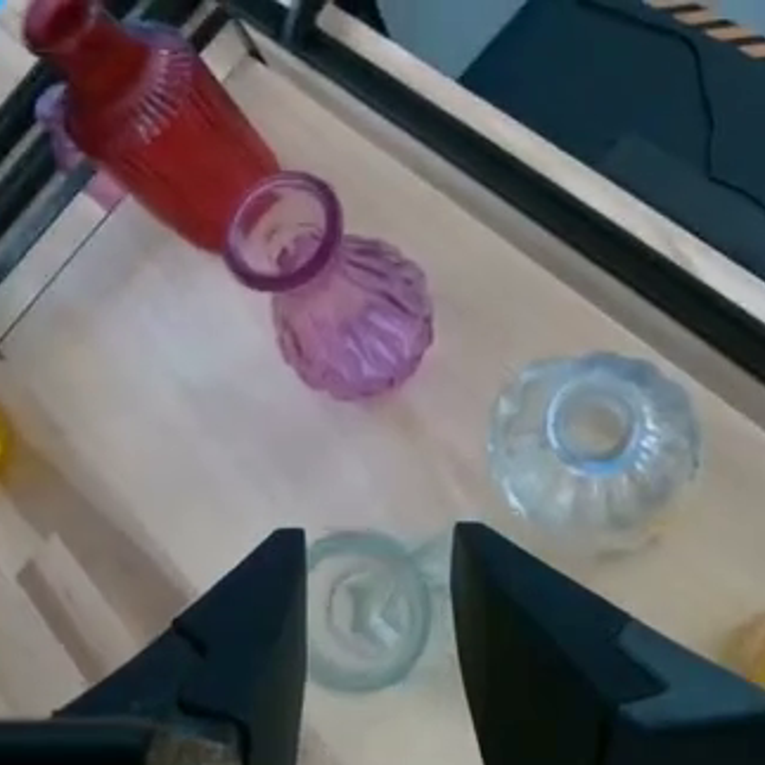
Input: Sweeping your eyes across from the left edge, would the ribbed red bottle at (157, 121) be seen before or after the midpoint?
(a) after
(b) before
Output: b
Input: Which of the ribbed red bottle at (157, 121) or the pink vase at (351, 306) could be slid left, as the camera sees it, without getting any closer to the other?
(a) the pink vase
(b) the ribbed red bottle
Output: b
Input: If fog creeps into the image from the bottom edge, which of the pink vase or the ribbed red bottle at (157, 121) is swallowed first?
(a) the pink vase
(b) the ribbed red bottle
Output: a
